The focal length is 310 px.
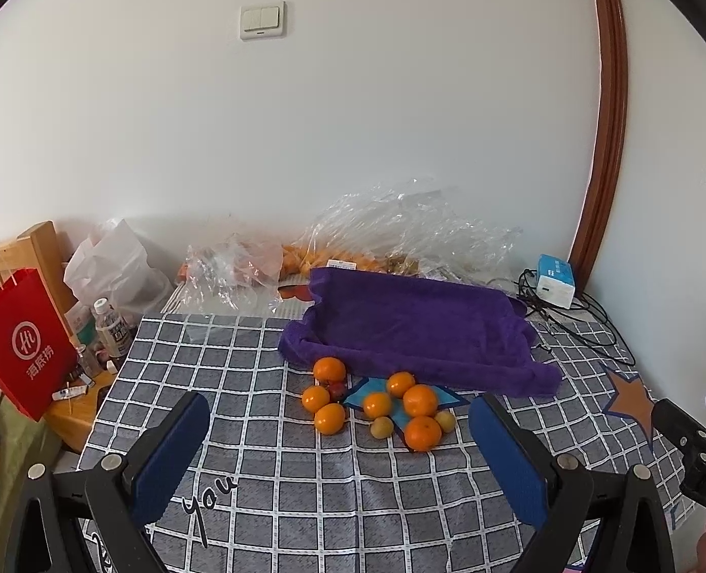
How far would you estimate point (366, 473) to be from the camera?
27.4 centimetres

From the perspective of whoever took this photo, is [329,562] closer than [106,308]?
Yes

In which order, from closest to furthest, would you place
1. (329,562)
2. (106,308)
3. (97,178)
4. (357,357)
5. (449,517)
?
1. (329,562)
2. (449,517)
3. (357,357)
4. (106,308)
5. (97,178)

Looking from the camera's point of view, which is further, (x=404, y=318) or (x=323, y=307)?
(x=404, y=318)

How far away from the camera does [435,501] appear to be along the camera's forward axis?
25.3 centimetres

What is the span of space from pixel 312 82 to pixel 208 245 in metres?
0.367

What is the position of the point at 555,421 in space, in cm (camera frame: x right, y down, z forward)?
(27.8, 17.7, 33.0)

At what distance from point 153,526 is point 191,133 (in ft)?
2.184

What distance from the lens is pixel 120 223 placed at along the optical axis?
482mm

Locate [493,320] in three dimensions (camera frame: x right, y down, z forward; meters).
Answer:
(0.247, 0.056, 0.508)

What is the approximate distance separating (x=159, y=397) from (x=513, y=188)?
30.33 inches

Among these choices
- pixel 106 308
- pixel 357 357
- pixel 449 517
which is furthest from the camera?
pixel 106 308

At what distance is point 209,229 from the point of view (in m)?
0.639

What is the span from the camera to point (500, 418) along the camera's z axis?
8.7 cm

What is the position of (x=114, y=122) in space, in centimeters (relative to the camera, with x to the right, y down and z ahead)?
(-53.1, -38.8, 48.1)

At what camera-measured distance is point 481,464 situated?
0.287m

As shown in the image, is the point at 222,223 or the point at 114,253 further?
the point at 222,223

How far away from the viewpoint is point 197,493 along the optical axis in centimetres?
23.2

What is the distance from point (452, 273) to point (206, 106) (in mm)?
594

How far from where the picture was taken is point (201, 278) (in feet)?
1.566

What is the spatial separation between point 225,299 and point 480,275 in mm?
498

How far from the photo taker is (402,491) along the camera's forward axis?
262 millimetres

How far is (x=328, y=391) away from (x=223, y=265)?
0.293m
